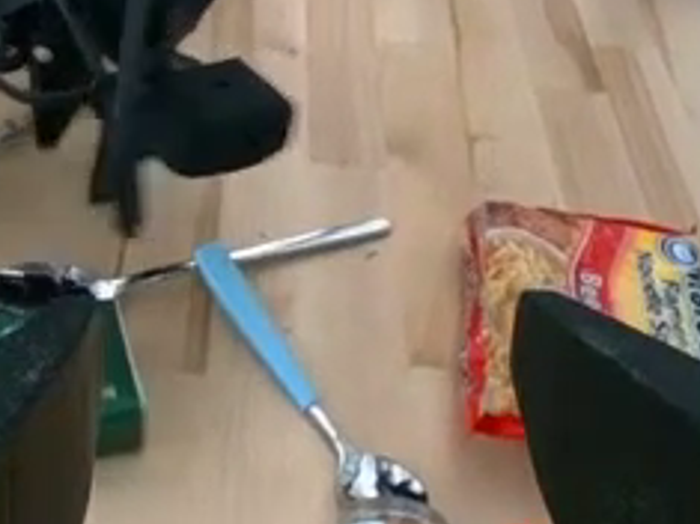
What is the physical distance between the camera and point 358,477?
1.277ft

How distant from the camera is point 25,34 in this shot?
350mm

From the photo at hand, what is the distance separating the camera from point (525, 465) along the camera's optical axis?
1.362 ft

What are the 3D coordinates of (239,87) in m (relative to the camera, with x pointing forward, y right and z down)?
(0.387, -0.046, -0.071)

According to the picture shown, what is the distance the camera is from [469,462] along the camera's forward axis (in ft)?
1.350

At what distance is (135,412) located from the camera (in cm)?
36.7

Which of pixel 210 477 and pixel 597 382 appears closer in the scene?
pixel 597 382

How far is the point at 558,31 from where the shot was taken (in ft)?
2.046

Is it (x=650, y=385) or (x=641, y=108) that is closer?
(x=650, y=385)

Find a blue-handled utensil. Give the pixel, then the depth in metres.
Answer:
(269, 355), 0.420 metres

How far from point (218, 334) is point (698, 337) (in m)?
0.201

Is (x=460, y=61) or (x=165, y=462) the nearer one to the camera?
(x=165, y=462)

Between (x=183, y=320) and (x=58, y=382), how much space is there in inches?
13.87

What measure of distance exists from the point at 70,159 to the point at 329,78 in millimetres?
161

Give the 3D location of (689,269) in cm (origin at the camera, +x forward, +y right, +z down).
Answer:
(45.2, 14.8, 0.2)

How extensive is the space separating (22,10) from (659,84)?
0.400 m

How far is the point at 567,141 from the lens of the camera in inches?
21.79

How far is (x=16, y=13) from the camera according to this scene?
34.3cm
